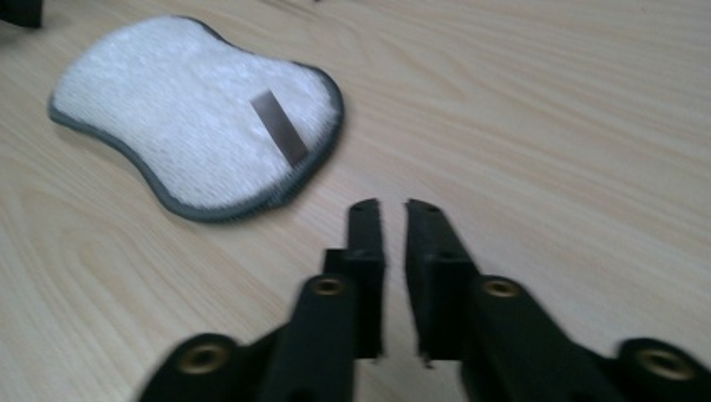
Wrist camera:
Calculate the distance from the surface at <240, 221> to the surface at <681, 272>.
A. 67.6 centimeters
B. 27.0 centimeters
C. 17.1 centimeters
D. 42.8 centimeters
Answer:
C
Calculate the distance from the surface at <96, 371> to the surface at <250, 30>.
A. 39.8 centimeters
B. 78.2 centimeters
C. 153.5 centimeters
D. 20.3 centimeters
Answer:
D
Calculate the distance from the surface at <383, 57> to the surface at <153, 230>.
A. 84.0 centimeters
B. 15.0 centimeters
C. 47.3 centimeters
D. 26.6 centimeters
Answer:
B
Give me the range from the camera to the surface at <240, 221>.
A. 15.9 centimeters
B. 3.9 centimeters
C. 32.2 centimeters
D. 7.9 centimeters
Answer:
A
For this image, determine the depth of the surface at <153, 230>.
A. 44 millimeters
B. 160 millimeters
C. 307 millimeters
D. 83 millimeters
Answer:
B
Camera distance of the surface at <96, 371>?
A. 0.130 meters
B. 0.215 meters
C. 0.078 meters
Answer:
A
